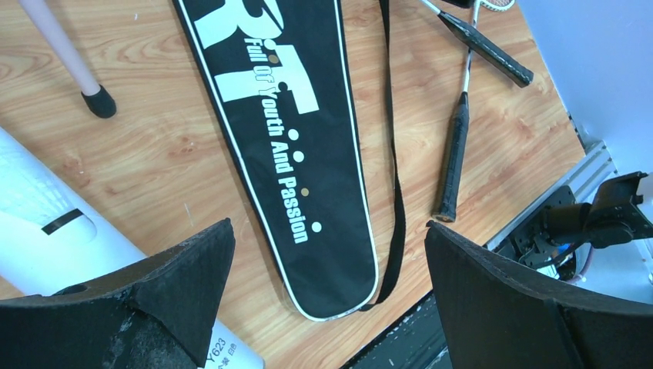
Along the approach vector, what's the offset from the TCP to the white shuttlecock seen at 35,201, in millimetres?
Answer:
About 45 millimetres along the axis.
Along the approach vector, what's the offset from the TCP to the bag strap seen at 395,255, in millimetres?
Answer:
About 107 millimetres along the axis.
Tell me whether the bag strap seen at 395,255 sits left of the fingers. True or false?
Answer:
False
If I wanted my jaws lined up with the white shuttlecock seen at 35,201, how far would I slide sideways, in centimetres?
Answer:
19.0 centimetres to the left to line up with the white shuttlecock seen at 35,201.
